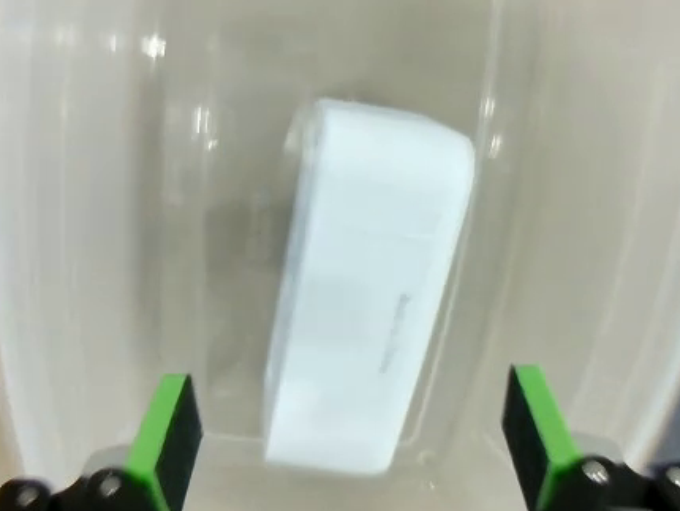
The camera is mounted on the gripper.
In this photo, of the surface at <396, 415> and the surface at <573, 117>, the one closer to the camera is the surface at <396, 415>.
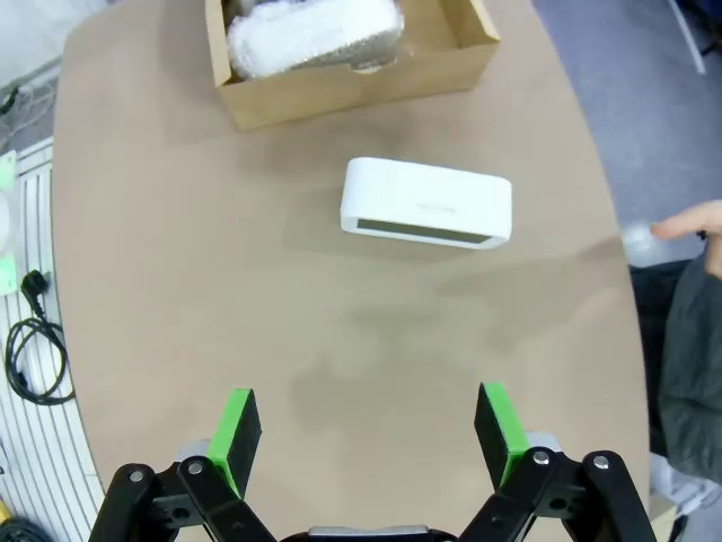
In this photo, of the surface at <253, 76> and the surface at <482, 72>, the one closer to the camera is the surface at <253, 76>.
